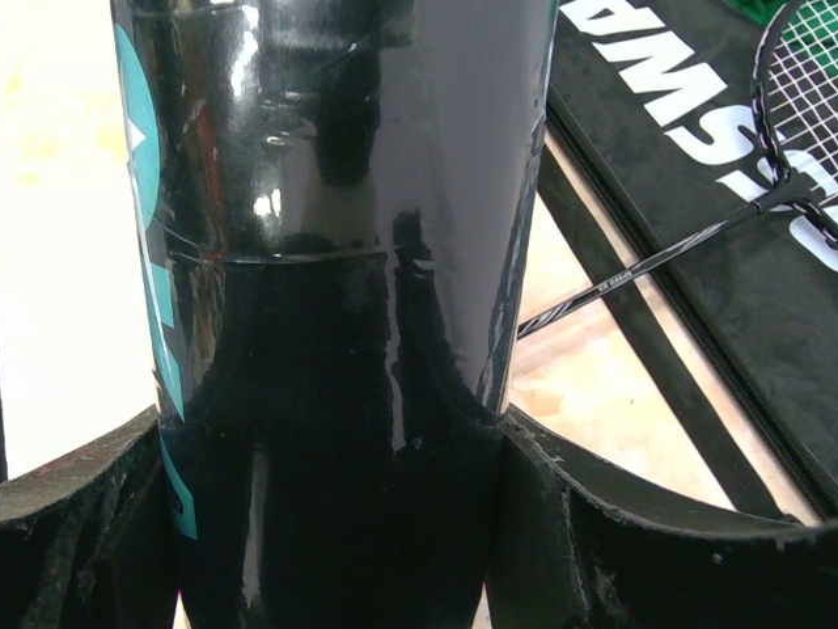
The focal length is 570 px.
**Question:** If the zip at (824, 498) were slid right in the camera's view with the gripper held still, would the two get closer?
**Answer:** No.

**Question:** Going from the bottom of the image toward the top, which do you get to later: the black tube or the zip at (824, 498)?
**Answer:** The black tube.

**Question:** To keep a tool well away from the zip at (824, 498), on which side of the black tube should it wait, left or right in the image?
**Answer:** Left.

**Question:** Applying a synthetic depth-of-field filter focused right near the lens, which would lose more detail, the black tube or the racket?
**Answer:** The racket.

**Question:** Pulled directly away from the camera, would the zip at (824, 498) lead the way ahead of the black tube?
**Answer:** Yes.

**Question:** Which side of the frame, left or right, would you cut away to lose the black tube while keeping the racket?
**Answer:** Left.

